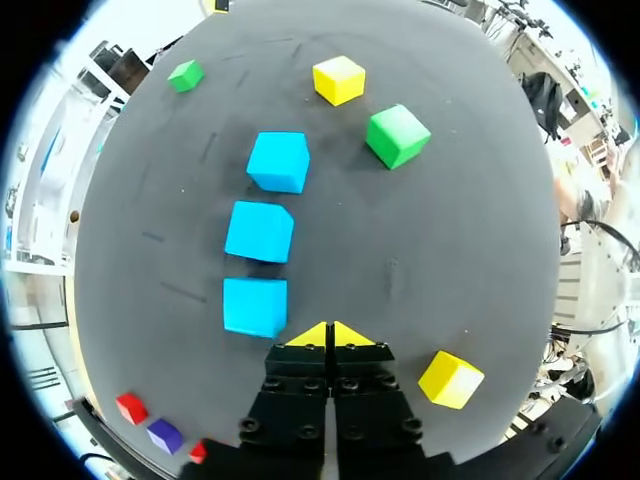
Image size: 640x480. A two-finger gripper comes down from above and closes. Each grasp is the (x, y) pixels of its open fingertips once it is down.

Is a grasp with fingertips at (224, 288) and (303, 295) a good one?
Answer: Yes

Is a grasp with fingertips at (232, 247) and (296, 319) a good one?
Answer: No

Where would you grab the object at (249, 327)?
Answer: [[216, 290], [314, 306]]

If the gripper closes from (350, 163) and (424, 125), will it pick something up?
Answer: Yes

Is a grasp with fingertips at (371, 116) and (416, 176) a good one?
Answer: Yes

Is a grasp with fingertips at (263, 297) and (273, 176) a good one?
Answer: No

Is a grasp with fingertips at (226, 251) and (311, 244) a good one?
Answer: Yes

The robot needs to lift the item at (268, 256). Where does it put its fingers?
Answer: [[218, 216], [326, 255]]

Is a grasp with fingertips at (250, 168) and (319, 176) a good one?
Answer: Yes

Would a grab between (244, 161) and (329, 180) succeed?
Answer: Yes

